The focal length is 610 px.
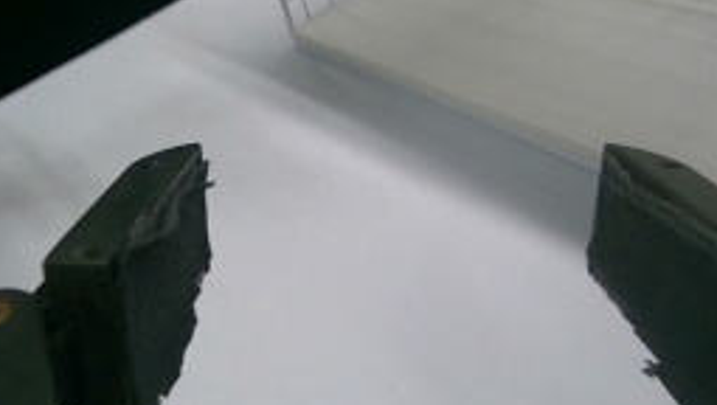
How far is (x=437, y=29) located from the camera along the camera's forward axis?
1.337 ft

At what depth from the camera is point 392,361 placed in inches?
10.28

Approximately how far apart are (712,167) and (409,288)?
148 mm

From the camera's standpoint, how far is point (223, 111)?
410mm

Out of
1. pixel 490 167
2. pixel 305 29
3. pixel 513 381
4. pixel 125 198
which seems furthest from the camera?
pixel 305 29

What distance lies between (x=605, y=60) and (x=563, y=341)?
7.04 inches

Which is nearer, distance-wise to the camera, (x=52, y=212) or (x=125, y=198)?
(x=125, y=198)

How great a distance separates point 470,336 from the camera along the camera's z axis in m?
0.261

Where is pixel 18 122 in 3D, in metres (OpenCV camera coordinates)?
(-0.259, -0.061, 0.456)

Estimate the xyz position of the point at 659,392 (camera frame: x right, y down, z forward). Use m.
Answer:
(0.109, 0.068, 0.229)

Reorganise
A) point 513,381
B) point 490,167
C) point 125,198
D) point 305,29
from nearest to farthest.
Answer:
point 125,198, point 513,381, point 490,167, point 305,29

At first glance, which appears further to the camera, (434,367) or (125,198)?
(434,367)

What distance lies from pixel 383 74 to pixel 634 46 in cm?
15.0

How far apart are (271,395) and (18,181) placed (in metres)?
0.256

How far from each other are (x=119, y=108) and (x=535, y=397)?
346 millimetres

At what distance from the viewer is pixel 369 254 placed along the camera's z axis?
30.1 centimetres

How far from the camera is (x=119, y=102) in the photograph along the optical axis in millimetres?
444

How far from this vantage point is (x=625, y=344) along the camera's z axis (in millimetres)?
243

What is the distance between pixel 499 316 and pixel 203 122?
240 mm

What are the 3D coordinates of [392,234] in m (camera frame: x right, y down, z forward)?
(0.017, 0.016, 0.306)

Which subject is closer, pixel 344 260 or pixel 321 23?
pixel 344 260

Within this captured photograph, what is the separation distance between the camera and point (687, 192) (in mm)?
80

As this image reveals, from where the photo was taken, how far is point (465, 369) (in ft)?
0.825
